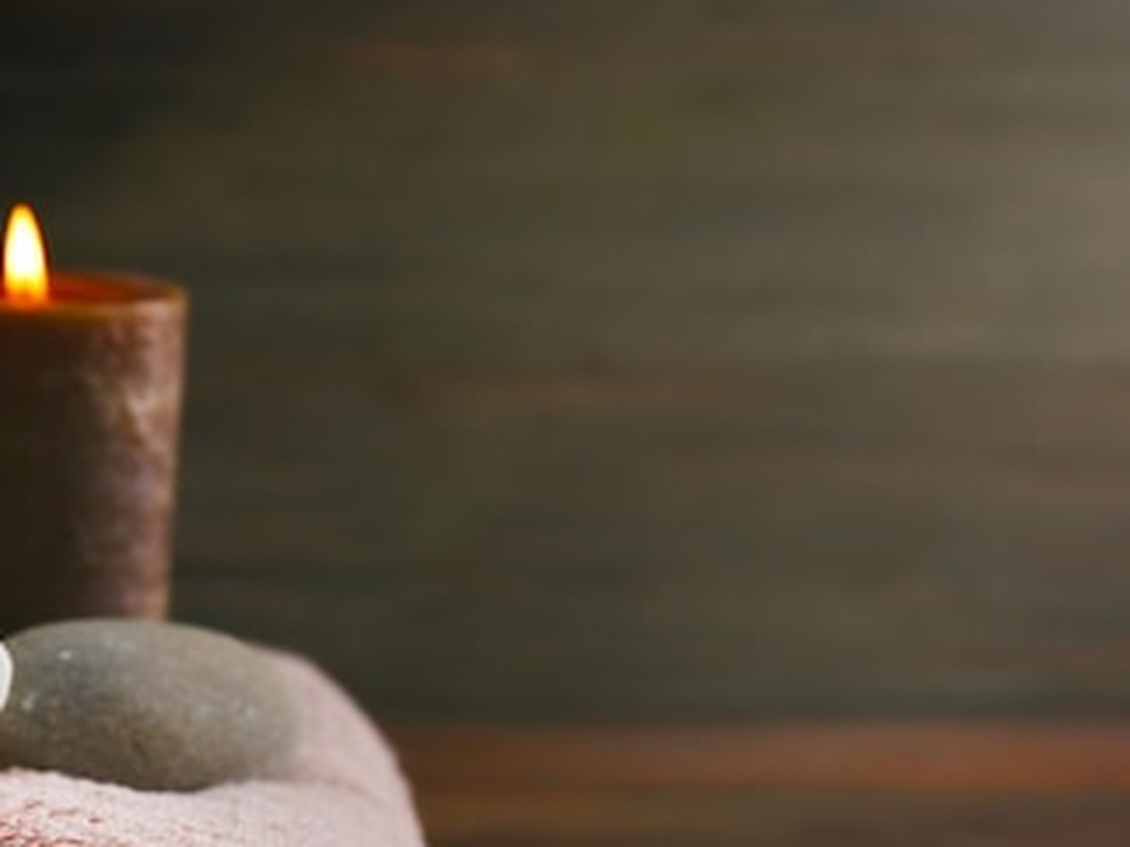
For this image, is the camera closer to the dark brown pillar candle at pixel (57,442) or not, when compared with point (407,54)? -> Yes.
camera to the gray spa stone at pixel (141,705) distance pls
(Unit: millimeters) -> 888 mm.
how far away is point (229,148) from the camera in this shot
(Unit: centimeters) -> 136.0 cm.
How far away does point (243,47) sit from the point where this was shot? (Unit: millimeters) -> 1352 mm.
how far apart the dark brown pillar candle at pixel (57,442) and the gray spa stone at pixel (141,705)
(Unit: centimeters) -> 14.2 cm.
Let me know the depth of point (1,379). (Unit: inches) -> 39.6 in.
